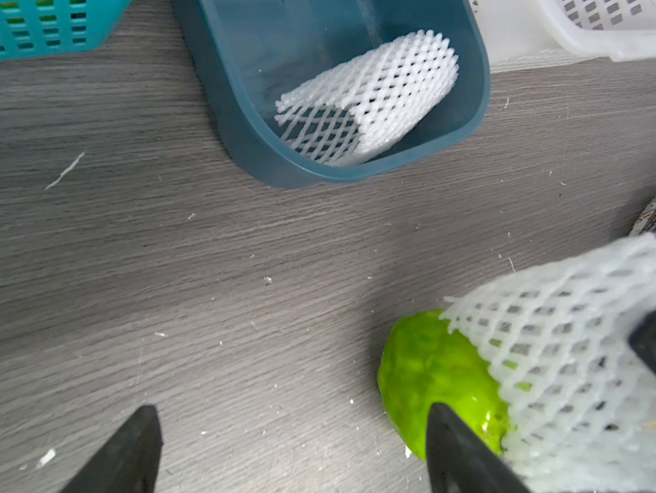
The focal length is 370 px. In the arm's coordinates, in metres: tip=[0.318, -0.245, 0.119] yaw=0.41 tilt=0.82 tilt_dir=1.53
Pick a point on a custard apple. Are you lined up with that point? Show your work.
Custard apple: at (435, 385)
Spot straight below the gripper: (200, 375)
Error right in the image ~ 0.099 m
Error up in the image ~ -0.004 m
Image right, in the arm's axes = (cos(yaw), sin(yaw)) = (cos(0.41), sin(0.41)) = (0.917, 0.399)
Image up, in the arm's axes = (-sin(yaw), cos(yaw)) = (-0.399, 0.917)
Move = error right * image right + error up * image up = 0.099 * (0.917, 0.399) + (-0.004) * (-0.399, 0.917) = (0.092, 0.036) m
New position = tip + move = (0.318, -0.245) + (0.092, 0.036) = (0.410, -0.209) m
Length of the move = sqrt(0.092**2 + 0.036**2) = 0.099 m
Lined up (within 0.02 m)? 0.099 >= 0.02, so no
